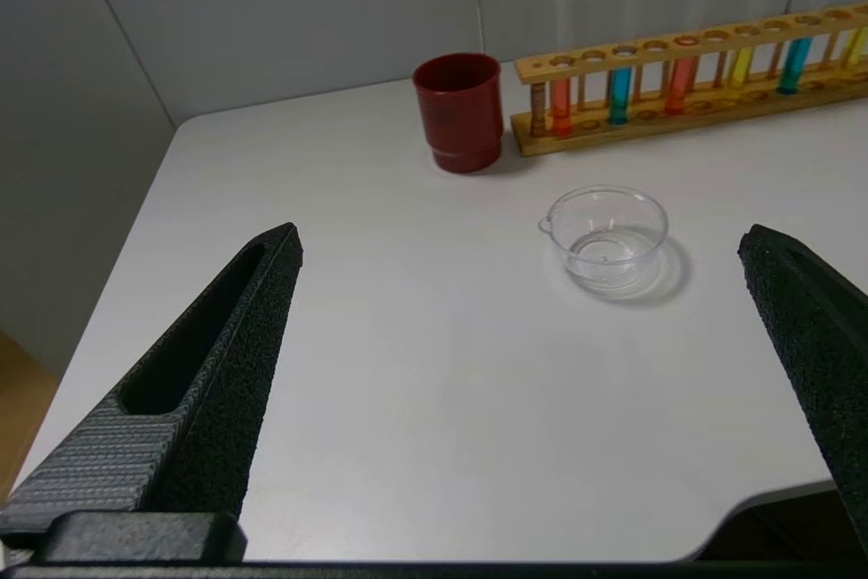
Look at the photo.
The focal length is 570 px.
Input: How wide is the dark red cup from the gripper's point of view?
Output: 0.074 metres.
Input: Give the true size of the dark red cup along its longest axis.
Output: 0.116 metres.
